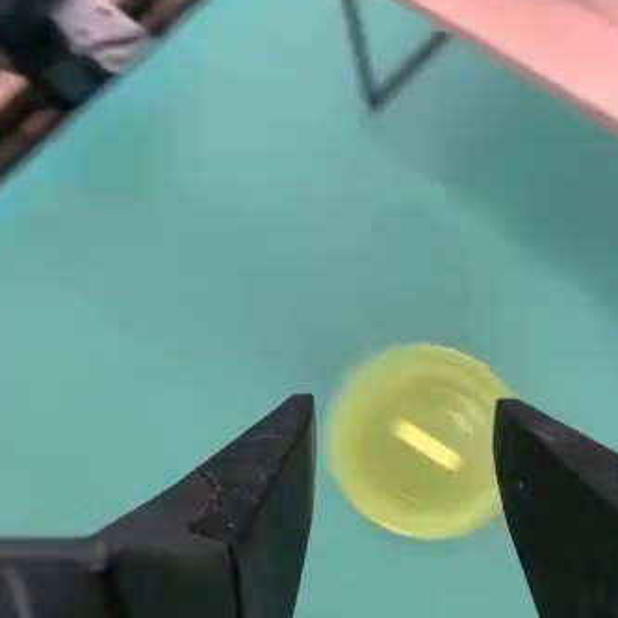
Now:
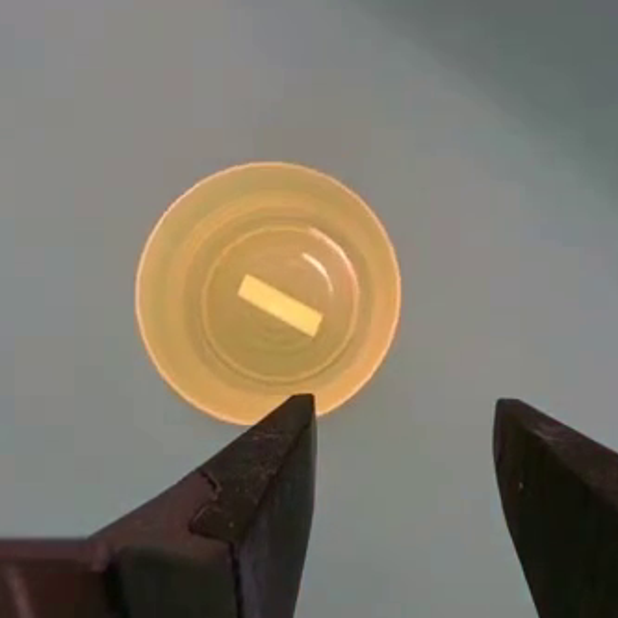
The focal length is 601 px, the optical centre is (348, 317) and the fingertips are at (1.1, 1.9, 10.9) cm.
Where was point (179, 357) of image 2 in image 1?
[355, 482]
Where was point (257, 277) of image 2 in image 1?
[412, 424]
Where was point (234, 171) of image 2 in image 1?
[400, 351]
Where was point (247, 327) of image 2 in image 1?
[406, 462]
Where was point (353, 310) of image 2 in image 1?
[485, 454]
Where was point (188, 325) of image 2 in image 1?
[362, 459]
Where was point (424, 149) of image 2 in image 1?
[541, 332]
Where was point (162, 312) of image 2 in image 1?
[347, 448]
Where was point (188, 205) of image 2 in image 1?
[364, 373]
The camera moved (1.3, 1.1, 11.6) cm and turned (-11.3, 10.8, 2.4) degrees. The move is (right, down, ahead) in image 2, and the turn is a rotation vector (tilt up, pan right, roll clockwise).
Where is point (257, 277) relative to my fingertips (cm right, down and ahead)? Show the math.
Same point in image 1: (412, 424)
Lens distortion: small
Without the rotation = (412, 424) rotated by (11.3, -10.8, -2.4) degrees = (300, 304)
Disparity in x = 300 - 257 = 43 px
Pixels from centre = 300 - 348 = -48 px
Depth = (focal length · move right - pixels from centre · move ahead) / disparity = (601 · 1.3 - (-48) · 11.6) / 43 = (781.3 - (-556.8)) / 43 = 1338.1 / 43 = 31.1 cm
Right of the camera = (x - centre x) · depth / focal length = (257 - 348) · 31.1 / 601 = -4.7 cm
Down from the camera = (y - centre y) · depth / focal length = (277 - 317) · 31.1 / 601 = -2.1 cm
From the fingertips = (right, down, depth) - fingertips = (-4.7, -2.1, 31.1) - (1.1, 1.9, 10.9) = (-5.8, -4.0, 20.2) cm
Would the fingertips close on that exact spot? no
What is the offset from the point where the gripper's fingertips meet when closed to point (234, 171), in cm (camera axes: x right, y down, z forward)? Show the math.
Same point in image 1: (400, 351)
Lens distortion: small
Without the rotation = (400, 351) rotated by (11.3, -10.8, -2.4) degrees = (285, 232)
Disparity in y = 232 - 171 = 61 px
Pixels from centre = 232 - 317 = -85 px
Depth = (focal length · move down - pixels from centre · move ahead) / disparity = (601 · 1.1 - (-85) · 11.6) / 61 = (661.1 - (-986)) / 61 = 1647.1 / 61 = 27.0 cm
Right of the camera = (x - centre x) · depth / focal length = (234 - 348) · 27.0 / 601 = -5.1 cm
Down from the camera = (y - centre y) · depth / focal length = (171 - 317) · 27.0 / 601 = -6.6 cm
From the fingertips = (right, down, depth) - fingertips = (-5.1, -6.6, 27.0) - (1.1, 1.9, 10.9) = (-6.2, -8.5, 16.1) cm
Would the fingertips close on that exact spot? no
